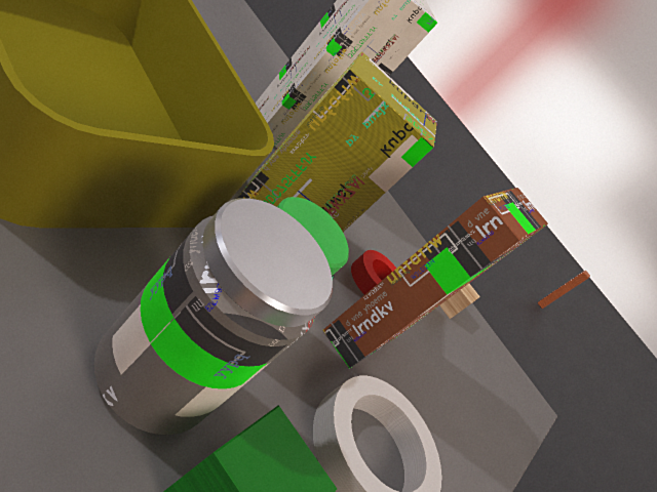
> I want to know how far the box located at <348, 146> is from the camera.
approx. 49.6 cm
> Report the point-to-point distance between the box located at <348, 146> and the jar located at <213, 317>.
approx. 25.9 cm
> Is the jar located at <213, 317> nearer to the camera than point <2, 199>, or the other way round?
the jar located at <213, 317>
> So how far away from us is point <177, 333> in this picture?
approx. 29.0 cm
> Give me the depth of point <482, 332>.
approx. 71.3 cm
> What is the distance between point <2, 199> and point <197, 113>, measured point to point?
approx. 21.0 cm
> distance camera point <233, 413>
approx. 39.0 cm
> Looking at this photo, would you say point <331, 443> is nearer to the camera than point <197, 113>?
yes
